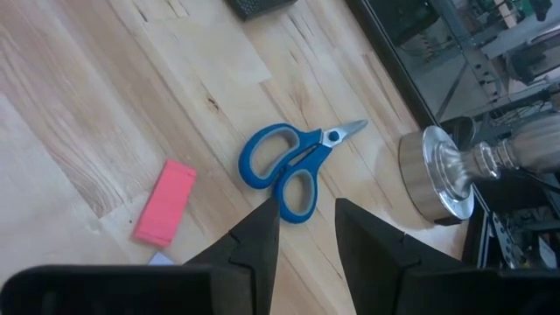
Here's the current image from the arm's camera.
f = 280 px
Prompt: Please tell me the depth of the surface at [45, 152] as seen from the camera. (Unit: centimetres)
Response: The depth is 13.7 cm.

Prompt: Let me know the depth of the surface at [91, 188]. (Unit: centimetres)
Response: About 14.4 cm.

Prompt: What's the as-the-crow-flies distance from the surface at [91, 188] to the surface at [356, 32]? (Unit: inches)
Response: Around 14.7 in.

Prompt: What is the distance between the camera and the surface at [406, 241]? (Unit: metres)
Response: Roughly 0.070 m.

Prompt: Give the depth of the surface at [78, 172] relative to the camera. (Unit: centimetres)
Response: The camera is 14.3 cm from the surface at [78, 172].

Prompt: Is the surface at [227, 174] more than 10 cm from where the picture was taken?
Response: yep

